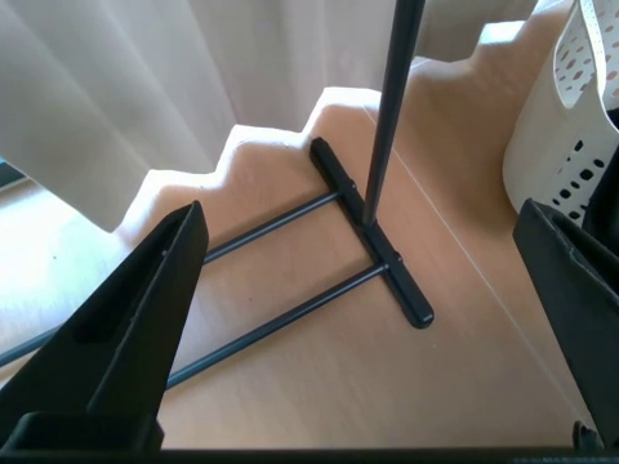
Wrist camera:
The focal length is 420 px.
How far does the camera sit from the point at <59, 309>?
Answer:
Roughly 0.780 m
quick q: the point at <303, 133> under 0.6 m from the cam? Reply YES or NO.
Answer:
NO
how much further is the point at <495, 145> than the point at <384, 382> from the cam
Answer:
Roughly 0.160 m
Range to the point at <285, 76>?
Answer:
Roughly 0.705 m
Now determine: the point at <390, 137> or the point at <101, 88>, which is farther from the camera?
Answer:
The point at <101, 88>
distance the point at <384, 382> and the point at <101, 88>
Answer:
Roughly 0.617 m
